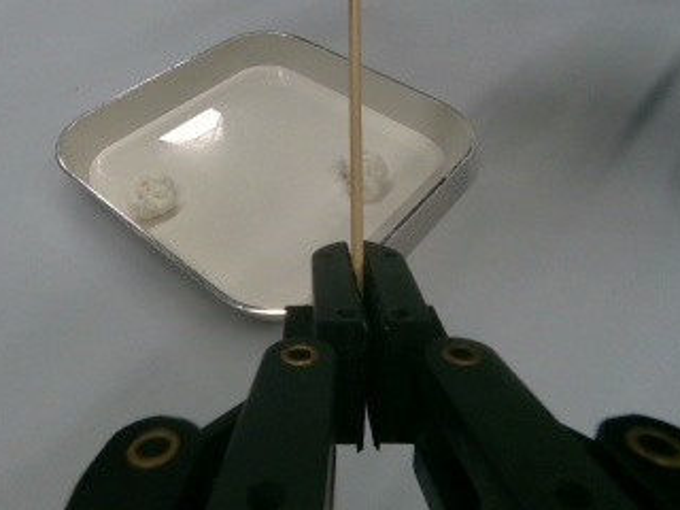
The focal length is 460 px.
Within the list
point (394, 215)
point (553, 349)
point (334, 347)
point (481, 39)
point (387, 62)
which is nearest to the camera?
point (334, 347)

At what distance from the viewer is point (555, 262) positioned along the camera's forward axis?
0.200m

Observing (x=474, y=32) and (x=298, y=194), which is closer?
(x=298, y=194)

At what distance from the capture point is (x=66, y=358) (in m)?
0.154

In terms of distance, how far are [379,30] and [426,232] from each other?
17.9 centimetres

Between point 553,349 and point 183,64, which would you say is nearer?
point 553,349

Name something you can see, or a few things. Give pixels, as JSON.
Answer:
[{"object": "thin wooden skewer", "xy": [353, 126]}]

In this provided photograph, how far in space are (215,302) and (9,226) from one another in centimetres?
10.0

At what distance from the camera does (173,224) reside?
193mm

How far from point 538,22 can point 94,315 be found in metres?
0.343

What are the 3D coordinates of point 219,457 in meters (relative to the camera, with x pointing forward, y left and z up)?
(0.062, 0.017, -0.028)

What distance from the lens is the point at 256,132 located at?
0.766ft

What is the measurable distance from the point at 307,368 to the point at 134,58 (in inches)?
10.72

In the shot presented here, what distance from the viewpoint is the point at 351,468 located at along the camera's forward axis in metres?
0.142

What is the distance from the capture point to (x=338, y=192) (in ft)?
0.696

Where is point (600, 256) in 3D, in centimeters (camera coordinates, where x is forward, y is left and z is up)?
(20.5, -11.1, 0.0)

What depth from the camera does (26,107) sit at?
0.235m

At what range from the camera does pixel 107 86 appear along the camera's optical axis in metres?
0.252
